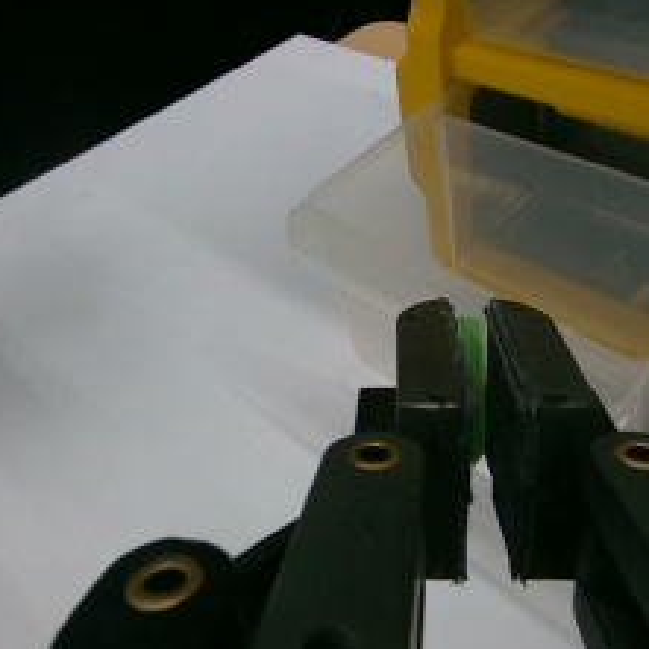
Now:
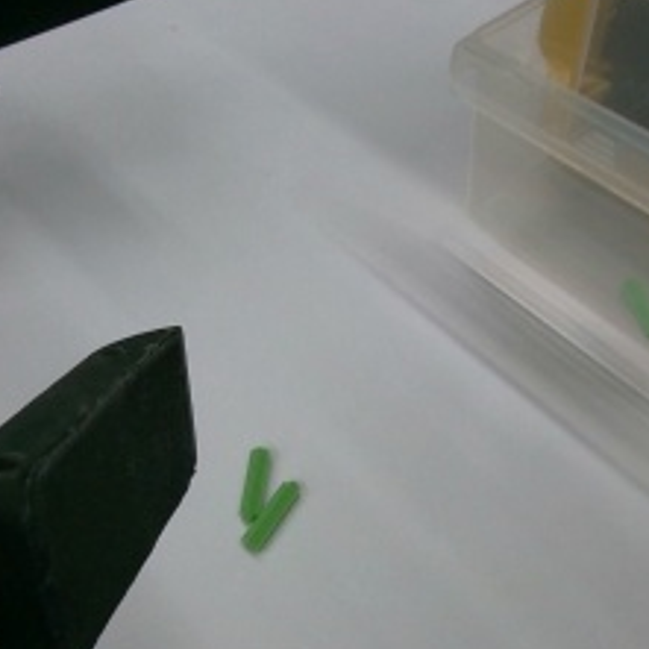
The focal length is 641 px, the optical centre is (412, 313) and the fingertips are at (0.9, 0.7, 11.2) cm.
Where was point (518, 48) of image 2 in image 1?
[361, 203]
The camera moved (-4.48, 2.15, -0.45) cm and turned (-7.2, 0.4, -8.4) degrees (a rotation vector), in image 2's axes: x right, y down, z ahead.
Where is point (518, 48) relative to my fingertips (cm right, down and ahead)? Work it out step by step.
Match in image 1: (361, 203)
Lens distortion: small
With the camera's turn undone = (361, 203) rotated by (7.2, -0.4, 8.4) degrees = (378, 111)
Disparity in x = 378 - 518 = -140 px
Pixels from centre = 378 - 412 = -34 px
Depth = (focal length * move right - pixels from centre * move ahead) / disparity = (641 * (-4.48) - (-34) * (-0.45)) / (-140) = (-2871.68 - 15.3) / (-140) = -2886.98 / (-140) = 20.6 cm
Right of the camera = (x - centre x) * depth / focal length = (518 - 412) * 20.6 / 641 = 3.4 cm
Down from the camera = (y - centre y) * depth / focal length = (48 - 313) * 20.6 / 641 = -8.5 cm
Offset = (right, down, depth) - fingertips = (3.4, -8.5, 20.6) - (0.9, 0.7, 11.2) = (2.5, -9.2, 9.4) cm
Between the fingers? no
